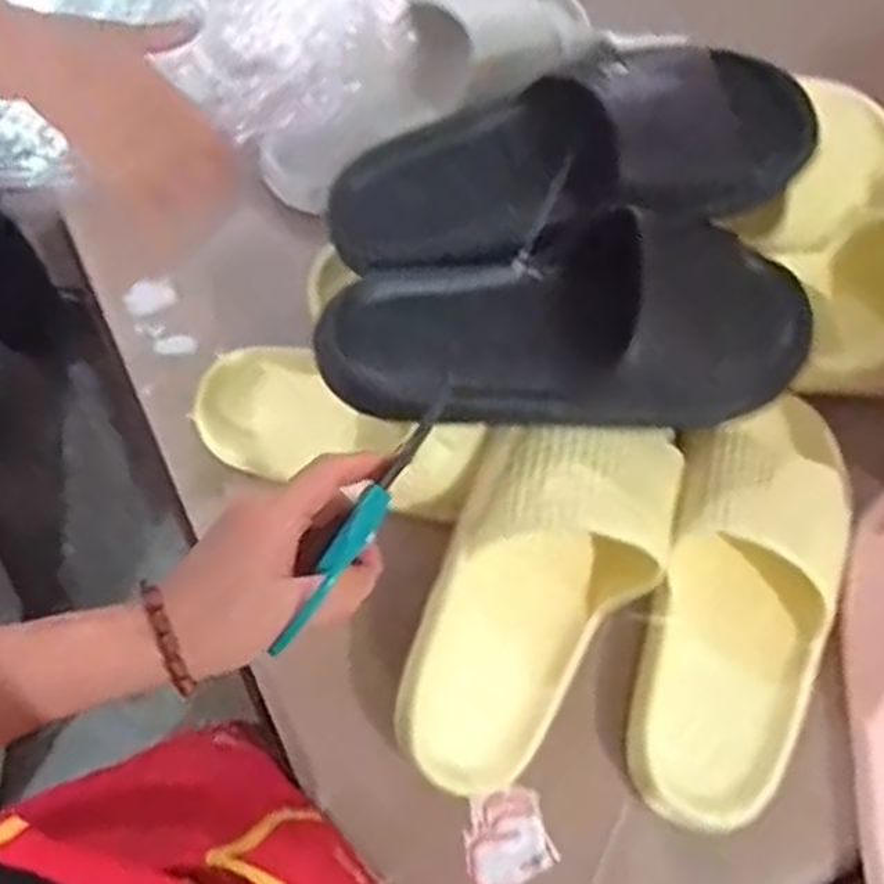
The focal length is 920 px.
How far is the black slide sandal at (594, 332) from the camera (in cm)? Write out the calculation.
Edge pixels: (320, 320), (812, 317)
Actual size: about 27.0 cm
Size in pixels = sqrt((812 - 320)^2 + (320 - 317)^2) = 492 px
Distance from the camera = focal length * actual size / size in pixels = 920 * 27.0 / 492 = 50.5 cm
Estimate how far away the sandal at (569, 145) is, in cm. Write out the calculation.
Edge pixels: (329, 200), (812, 105)
Actual size: about 28.2 cm
Size in pixels = sqrt((812 - 329)^2 + (200 - 105)^2) = 492 px
Distance from the camera = focal length * actual size / size in pixels = 920 * 28.2 / 492 = 52.7 cm
